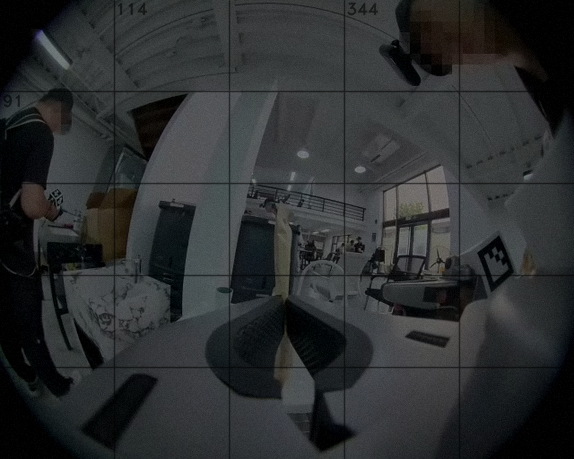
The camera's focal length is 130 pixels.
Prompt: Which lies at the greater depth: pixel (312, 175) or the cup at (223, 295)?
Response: Pixel (312, 175).

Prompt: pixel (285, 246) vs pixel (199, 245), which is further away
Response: Pixel (199, 245).

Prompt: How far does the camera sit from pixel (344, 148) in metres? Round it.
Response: Approx. 5.3m.

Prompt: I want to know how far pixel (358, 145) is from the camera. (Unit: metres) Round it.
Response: Approx. 4.9m.

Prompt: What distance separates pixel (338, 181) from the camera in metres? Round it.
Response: Approx. 6.7m.

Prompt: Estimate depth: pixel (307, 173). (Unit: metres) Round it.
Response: Approx. 6.5m.

